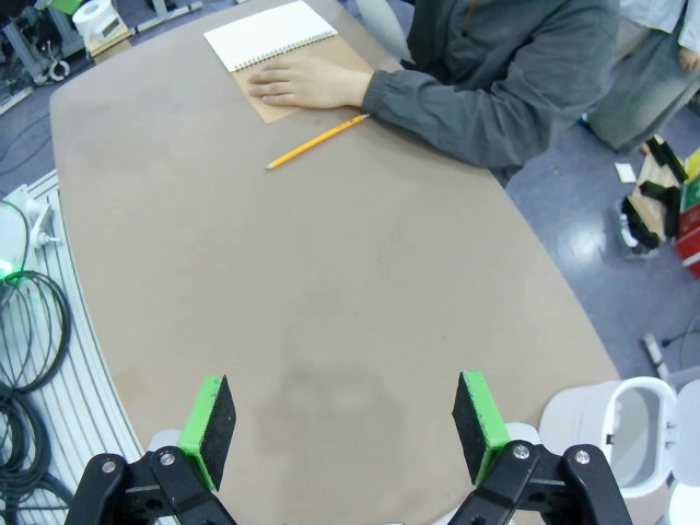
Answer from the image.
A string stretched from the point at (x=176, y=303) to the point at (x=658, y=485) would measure 61 cm.
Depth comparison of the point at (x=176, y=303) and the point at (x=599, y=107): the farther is the point at (x=599, y=107).
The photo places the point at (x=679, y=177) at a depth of 177 cm.
